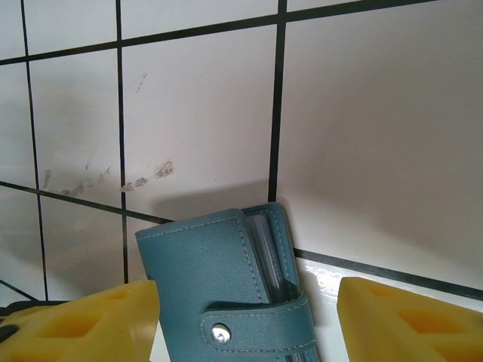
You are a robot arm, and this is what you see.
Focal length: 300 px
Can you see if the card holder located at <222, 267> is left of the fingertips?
yes
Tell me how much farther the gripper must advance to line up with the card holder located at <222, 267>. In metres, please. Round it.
0.03 metres
